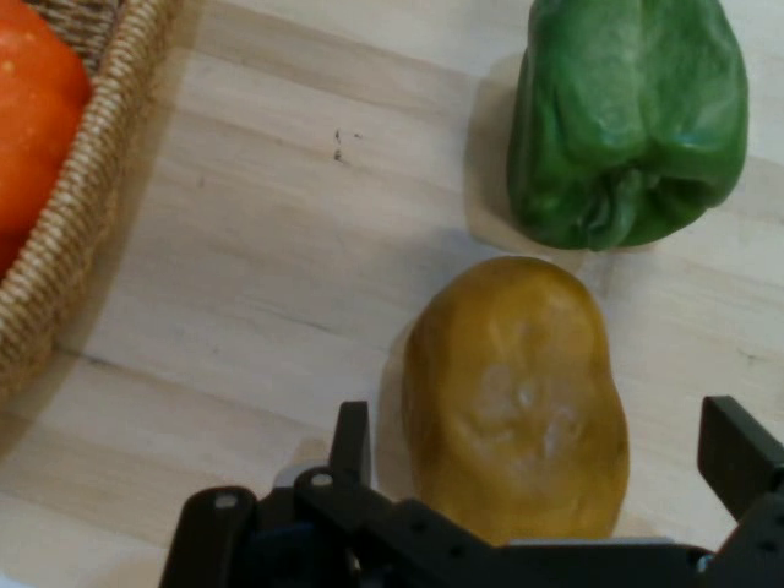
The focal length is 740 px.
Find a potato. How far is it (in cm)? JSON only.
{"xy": [516, 398], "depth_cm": 19.3}
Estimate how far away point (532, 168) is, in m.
0.226
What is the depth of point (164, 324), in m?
0.246
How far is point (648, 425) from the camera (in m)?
0.244
